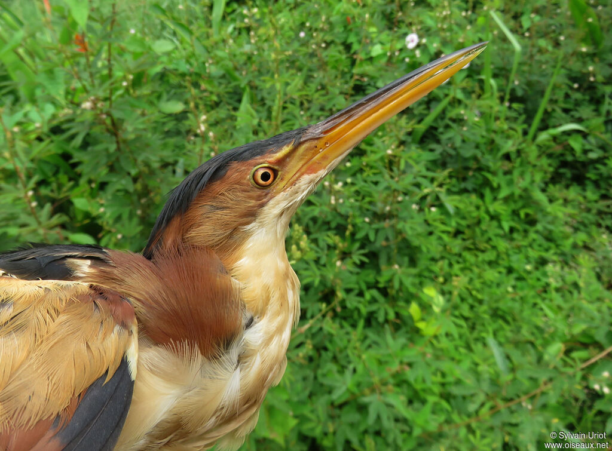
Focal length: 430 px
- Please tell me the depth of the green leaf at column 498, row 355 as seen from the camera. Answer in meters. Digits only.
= 0.458
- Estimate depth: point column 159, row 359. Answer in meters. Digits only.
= 0.271
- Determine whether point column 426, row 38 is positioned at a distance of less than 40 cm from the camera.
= no
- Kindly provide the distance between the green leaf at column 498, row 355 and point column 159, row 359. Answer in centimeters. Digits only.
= 35.3
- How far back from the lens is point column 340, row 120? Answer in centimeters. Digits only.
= 29.6
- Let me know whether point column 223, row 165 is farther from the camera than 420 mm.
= no
